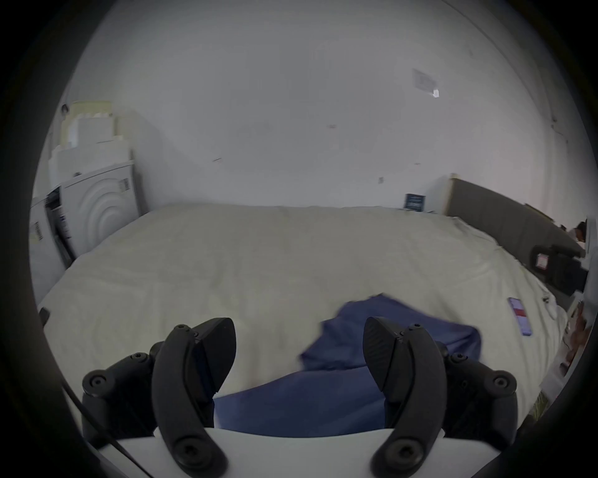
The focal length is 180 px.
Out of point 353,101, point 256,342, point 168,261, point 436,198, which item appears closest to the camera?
point 256,342

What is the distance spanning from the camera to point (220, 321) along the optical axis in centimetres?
8.9

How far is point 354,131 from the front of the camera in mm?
842

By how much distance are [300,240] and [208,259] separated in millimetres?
283

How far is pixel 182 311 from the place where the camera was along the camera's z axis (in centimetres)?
27.3

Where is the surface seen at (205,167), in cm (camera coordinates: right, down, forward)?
(-54.2, -41.4, 87.2)

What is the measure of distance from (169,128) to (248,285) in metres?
1.079

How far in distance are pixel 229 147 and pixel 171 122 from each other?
43.9 cm

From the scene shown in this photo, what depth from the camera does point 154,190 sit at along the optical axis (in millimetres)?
882

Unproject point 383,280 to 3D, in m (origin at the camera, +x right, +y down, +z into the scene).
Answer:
(0.204, 0.099, 0.394)

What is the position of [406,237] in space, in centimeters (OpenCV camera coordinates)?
(42.5, -1.0, 62.1)

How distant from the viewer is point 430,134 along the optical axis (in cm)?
83.8

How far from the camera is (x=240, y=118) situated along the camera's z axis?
0.770 meters

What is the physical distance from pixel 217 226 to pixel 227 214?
0.141 meters

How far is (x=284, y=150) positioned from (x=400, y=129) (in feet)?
2.393

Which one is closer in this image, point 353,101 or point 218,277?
point 218,277

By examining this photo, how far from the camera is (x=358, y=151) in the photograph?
0.897 m

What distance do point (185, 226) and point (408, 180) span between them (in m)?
1.280

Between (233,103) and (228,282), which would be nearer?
(228,282)

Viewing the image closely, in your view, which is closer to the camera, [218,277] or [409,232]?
[218,277]

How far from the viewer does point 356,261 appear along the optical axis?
0.464 meters

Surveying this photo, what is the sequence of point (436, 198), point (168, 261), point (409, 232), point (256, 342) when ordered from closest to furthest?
point (256, 342) < point (168, 261) < point (409, 232) < point (436, 198)

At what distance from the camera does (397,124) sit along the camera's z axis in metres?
0.819
